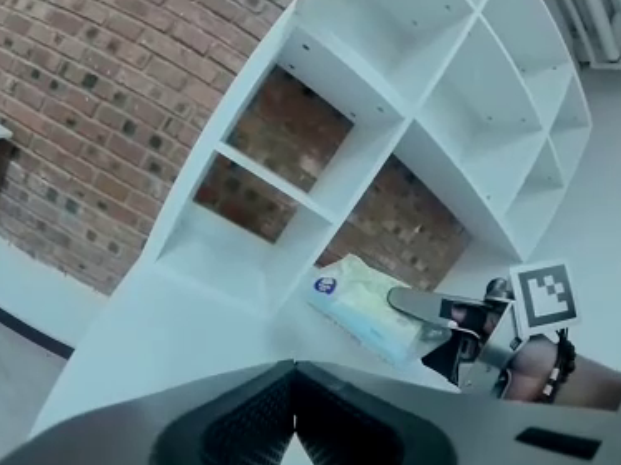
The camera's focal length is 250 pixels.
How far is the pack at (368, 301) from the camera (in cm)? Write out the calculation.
Real span ≈ 15.3 cm
Edges: (322, 267), (429, 348)
Span in the image = √((429 − 322)² + (348 − 267)²) = 134 px
Depth = focal length × real span / span in the image = 250 × 15.3 / 134 = 28.5 cm
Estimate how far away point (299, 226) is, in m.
0.624
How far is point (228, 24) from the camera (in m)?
0.540
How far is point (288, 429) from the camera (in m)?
0.097
